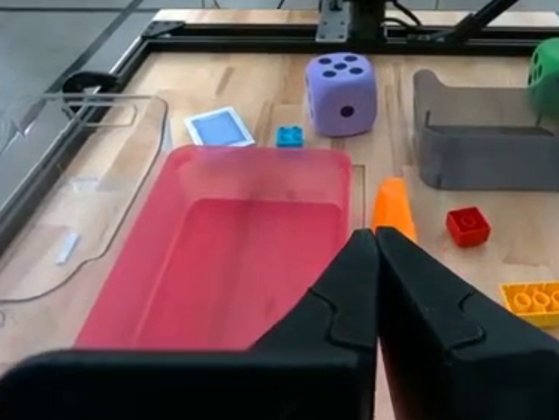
How much further along its pointing direction must the tool tip go to reach the level of the grey tray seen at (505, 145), in centimetres? Digits only.
Answer: 37.6
What lateral offset do the fingertips have to make up to be aligned with the grey tray, in centimetres?
Answer: 16.7 right
